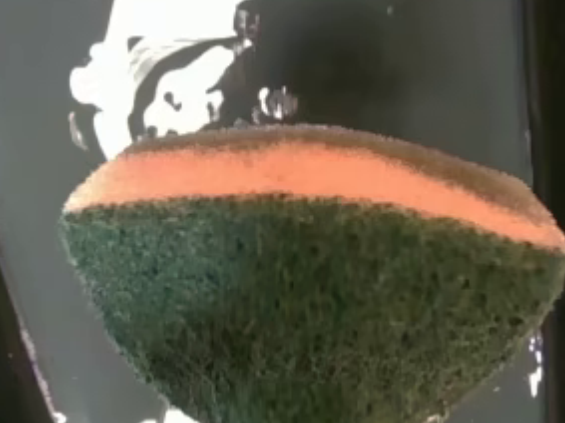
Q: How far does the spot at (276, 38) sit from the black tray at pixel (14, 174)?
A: 9.1 cm
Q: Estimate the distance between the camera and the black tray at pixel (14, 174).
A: 20.3 cm
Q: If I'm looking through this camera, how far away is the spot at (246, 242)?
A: 6.7 cm
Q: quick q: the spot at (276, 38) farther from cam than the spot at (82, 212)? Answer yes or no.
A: yes
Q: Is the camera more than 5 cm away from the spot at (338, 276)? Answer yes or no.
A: yes
